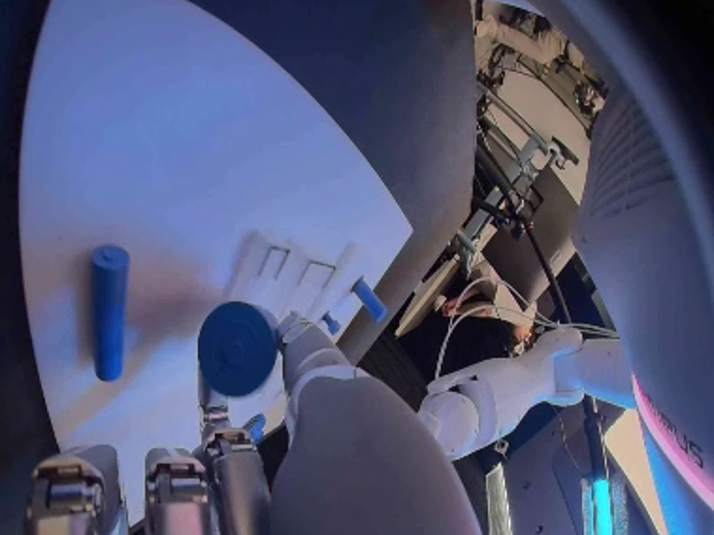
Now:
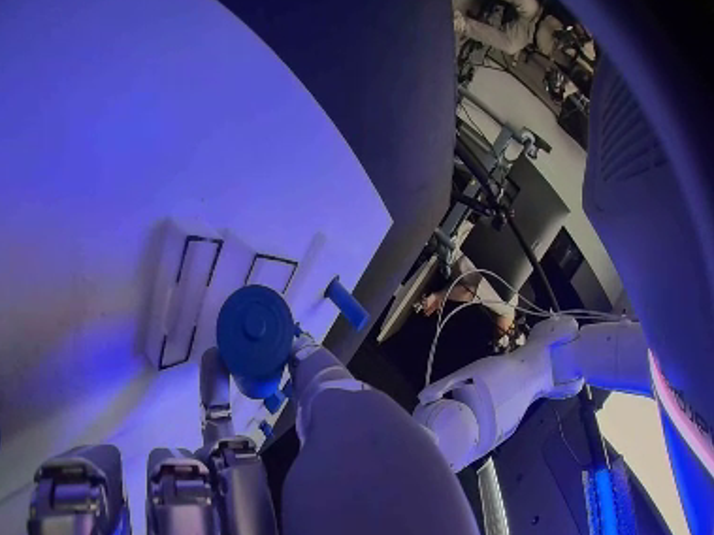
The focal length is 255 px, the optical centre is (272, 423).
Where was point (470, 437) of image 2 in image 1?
[470, 429]
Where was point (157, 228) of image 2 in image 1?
[248, 237]
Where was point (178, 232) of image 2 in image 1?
[263, 242]
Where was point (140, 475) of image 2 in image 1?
[194, 424]
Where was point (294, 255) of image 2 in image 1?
[333, 260]
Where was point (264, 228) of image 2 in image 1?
[313, 240]
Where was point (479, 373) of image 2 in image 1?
[483, 372]
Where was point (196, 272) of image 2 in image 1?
[270, 270]
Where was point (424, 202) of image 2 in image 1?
[443, 212]
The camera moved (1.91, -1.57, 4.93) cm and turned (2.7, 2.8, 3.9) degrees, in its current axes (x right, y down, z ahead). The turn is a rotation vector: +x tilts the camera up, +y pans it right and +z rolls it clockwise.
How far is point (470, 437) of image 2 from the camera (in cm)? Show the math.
Same point in image 1: (470, 429)
Lens distortion: too large to triangulate
Depth ≈ 27.4 cm
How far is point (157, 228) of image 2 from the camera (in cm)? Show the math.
Same point in image 1: (248, 237)
Lens distortion: too large to triangulate
Depth ≈ 8.1 cm
